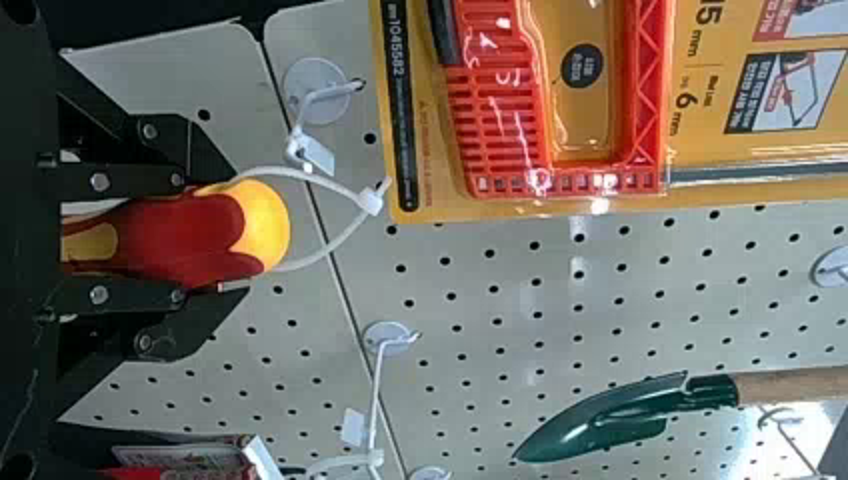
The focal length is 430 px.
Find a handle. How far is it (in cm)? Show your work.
Pixel: (809, 385)
Opposite edges: (789, 370), (791, 401)
Size in the image = sqrt((791 - 789)**2 + (401 - 370)**2) = 31 px
True size ~ 1.6 cm
Distance = focal length * true size / size in the image = 430 * 1.6 / 31 = 22.2 cm
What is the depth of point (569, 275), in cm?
28.8
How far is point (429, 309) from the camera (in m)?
0.30
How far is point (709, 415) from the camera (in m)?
0.39
